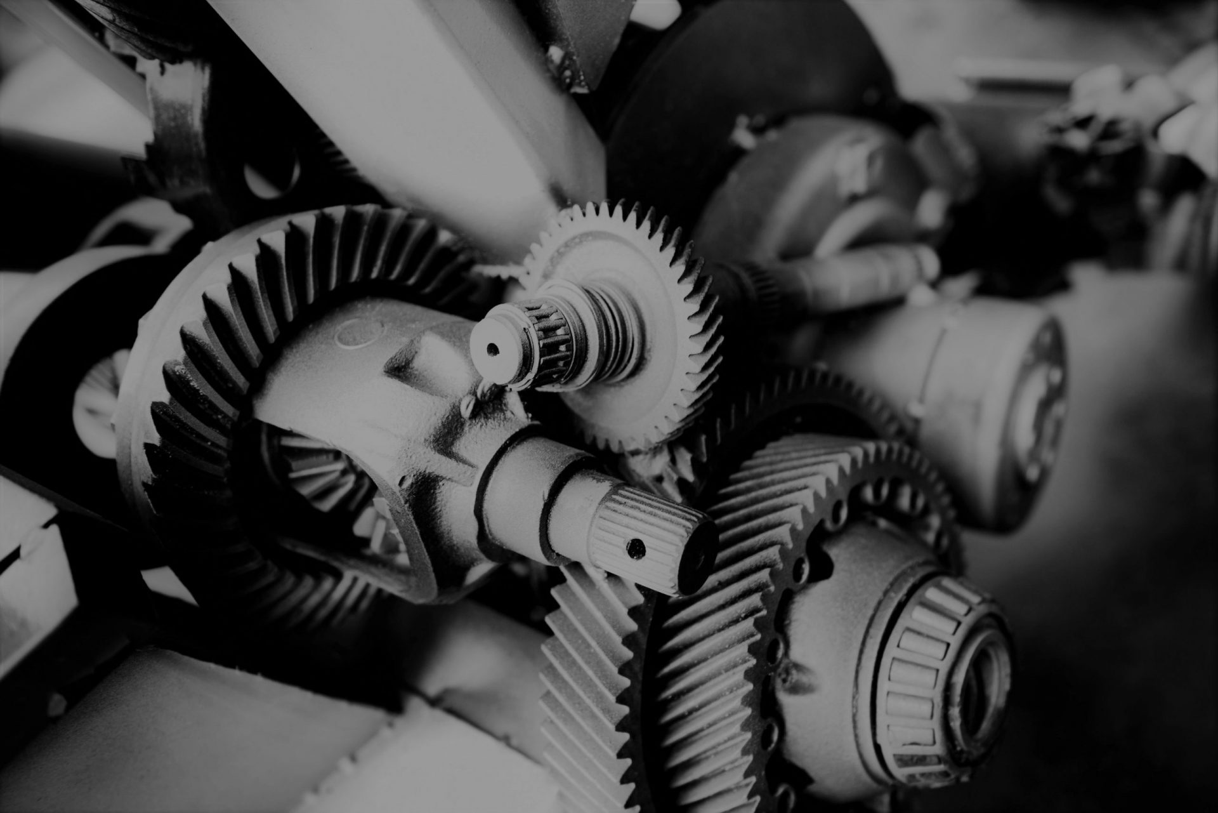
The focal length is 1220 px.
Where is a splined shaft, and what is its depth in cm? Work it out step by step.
Pixel: (561, 337)
Opposite edges: (471, 351), (642, 324)
Size in the image = sqrt((642 - 471)^2 + (351 - 324)^2) = 173 px
True size ≈ 7.2 cm
Distance from the camera = focal length * true size / size in the image = 1220 * 7.2 / 173 = 50.8 cm
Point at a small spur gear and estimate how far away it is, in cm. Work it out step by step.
Pixel: (609, 325)
Opposite edges: (543, 233), (682, 428)
Size in the image = sqrt((682 - 543)^2 + (428 - 233)^2) = 239 px
True size ≈ 10.4 cm
Distance from the camera = focal length * true size / size in the image = 1220 * 10.4 / 239 = 53.1 cm
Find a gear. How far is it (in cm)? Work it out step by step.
Pixel: (226, 378)
Opposite edges: (193, 590), (320, 210)
Size in the image = sqrt((320 - 193)^2 + (590 - 210)^2) = 401 px
True size ≈ 17.7 cm
Distance from the camera = focal length * true size / size in the image = 1220 * 17.7 / 401 = 53.9 cm
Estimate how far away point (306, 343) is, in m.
0.541
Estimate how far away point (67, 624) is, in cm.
50.1
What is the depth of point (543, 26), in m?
0.575
